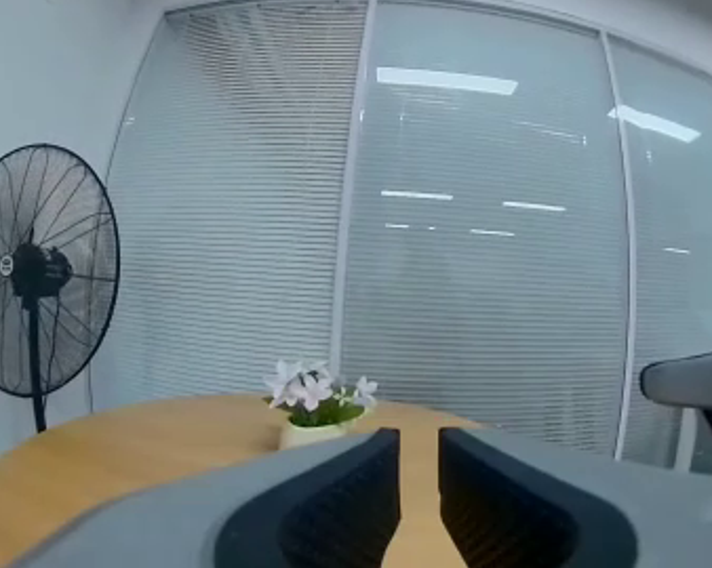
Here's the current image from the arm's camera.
Relative to the camera, point column 220, row 434 sits at a depth of 63 cm.
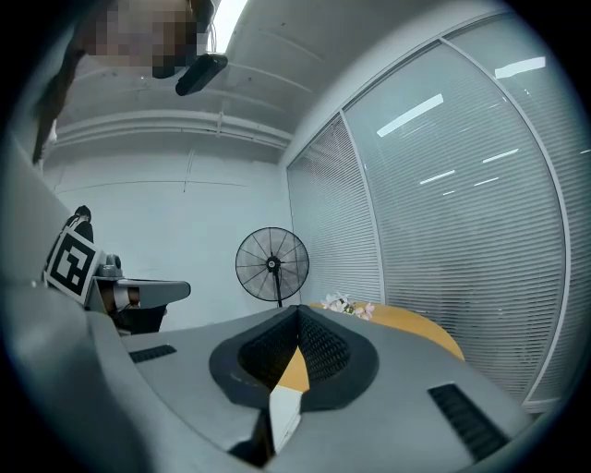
Relative to the camera, point column 380, row 134 sits at a depth of 77 cm.
